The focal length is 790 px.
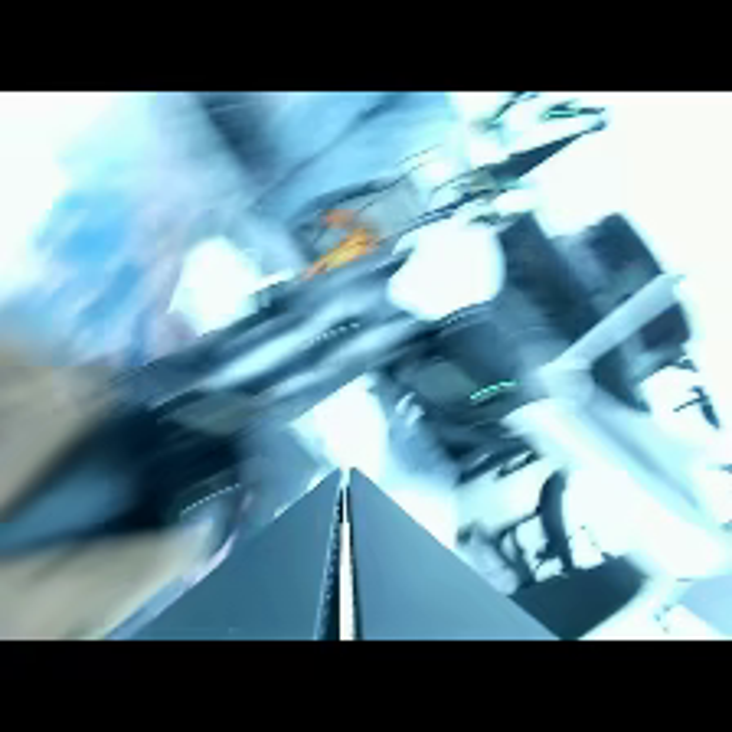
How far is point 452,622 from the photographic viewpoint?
0.387 feet

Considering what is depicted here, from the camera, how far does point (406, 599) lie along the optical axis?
133 millimetres

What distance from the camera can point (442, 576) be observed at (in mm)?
131
